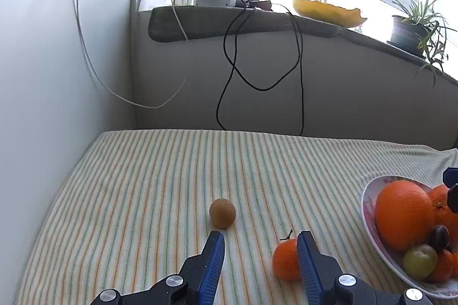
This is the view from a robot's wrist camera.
### The plant at pixel (419, 12) stays put; if you carried the small round brown fruit at pixel (223, 212) there, would you move it right or left across the image?
right

### would the plant at pixel (419, 12) travel farther from the camera or closer to it on its way to the small round brown fruit at pixel (223, 212)?
closer

### Is the small round brown fruit at pixel (223, 212) skinnier than 4.7 cm?
yes

